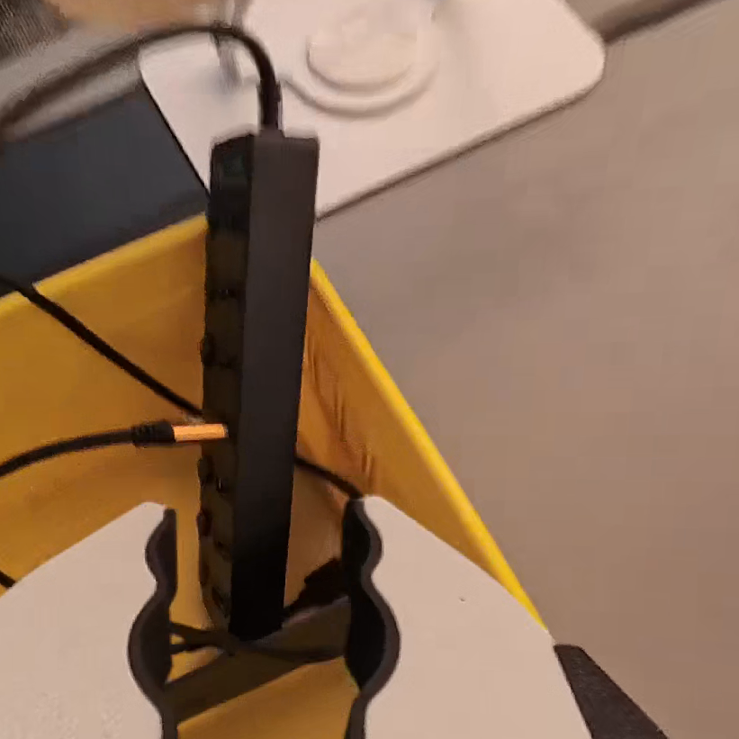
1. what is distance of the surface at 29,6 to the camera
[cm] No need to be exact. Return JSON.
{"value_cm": 169}
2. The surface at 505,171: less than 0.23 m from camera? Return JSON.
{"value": false}
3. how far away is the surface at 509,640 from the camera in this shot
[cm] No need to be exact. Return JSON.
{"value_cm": 9}
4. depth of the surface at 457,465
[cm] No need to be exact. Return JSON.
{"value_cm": 34}
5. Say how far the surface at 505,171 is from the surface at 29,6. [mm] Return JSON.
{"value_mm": 1623}
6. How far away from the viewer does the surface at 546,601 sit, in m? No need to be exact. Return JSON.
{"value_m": 0.30}
